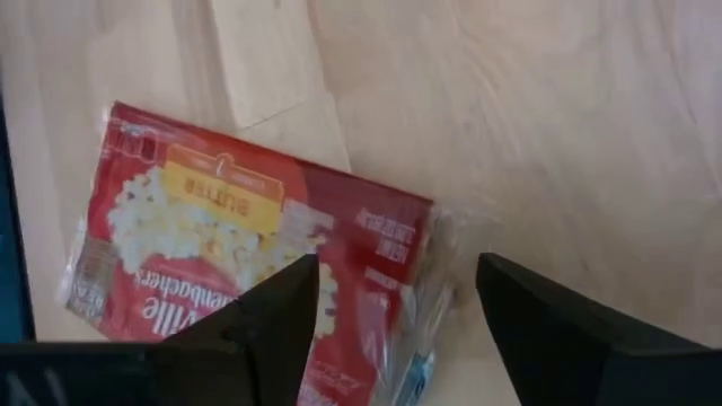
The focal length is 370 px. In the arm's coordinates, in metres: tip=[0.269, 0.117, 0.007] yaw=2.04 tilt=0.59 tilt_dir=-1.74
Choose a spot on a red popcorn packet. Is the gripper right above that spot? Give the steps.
Red popcorn packet: pixel (211, 209)
Spot straight below the gripper: (401, 265)
Error right in the image: about -0.080 m
Error up in the image: about 0.016 m
Image right, in the arm's axes = (cos(yaw), sin(yaw)) = (cos(2.04), sin(2.04)) = (-0.452, 0.892)
Image up, in the arm's axes = (-sin(yaw), cos(yaw)) = (-0.892, -0.452)
Move = error right * image right + error up * image up = -0.080 * (-0.452, 0.892) + 0.016 * (-0.892, -0.452) = (0.022, -0.079) m
Goal = tip + move = (0.269, 0.117) + (0.022, -0.079) = (0.291, 0.038) m
Length of the move = sqrt(0.022^2 + (-0.079)^2) = 0.082 m
Lined up (within 0.02 m)? 0.082 >= 0.02, so no
